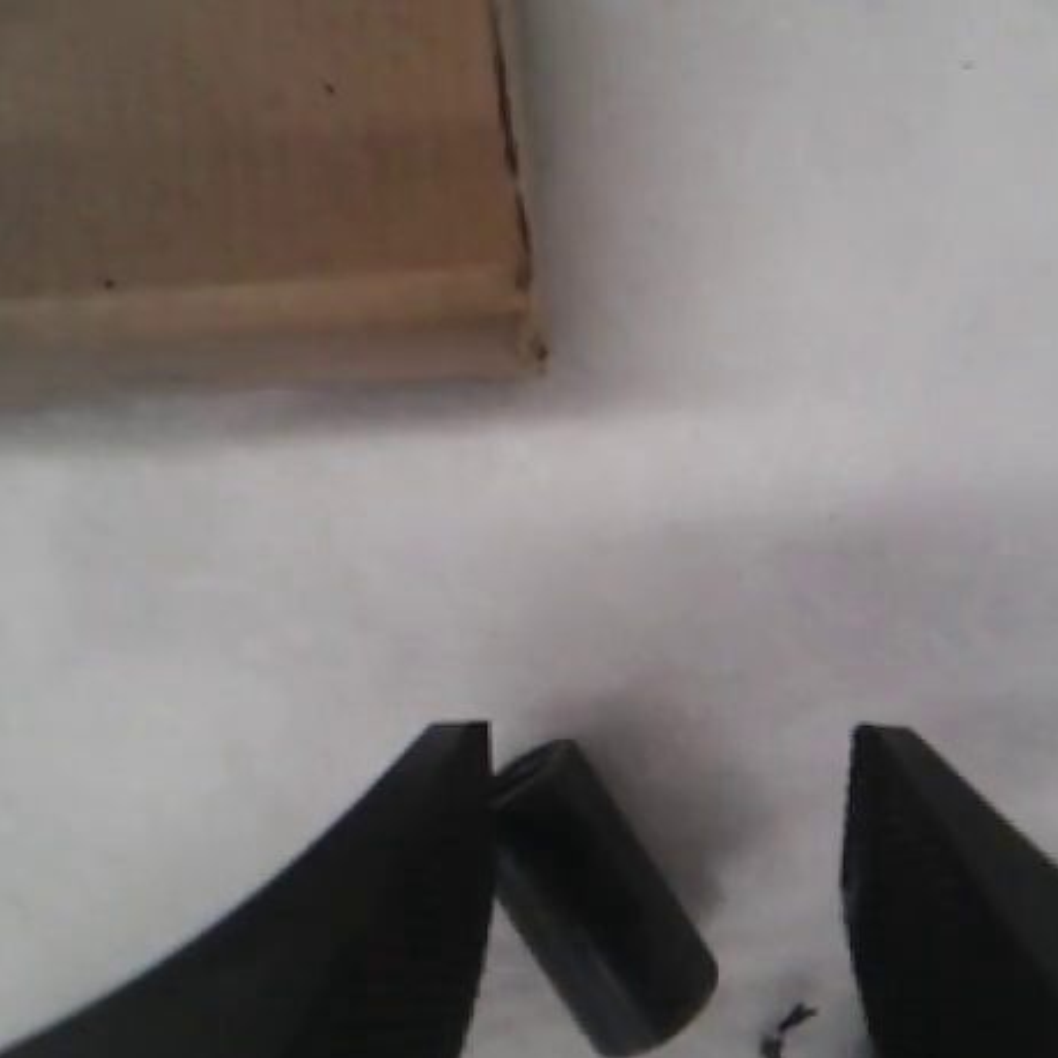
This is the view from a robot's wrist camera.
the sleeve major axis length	3.5 cm
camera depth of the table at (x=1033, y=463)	15.6 cm
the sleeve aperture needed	1.7 cm
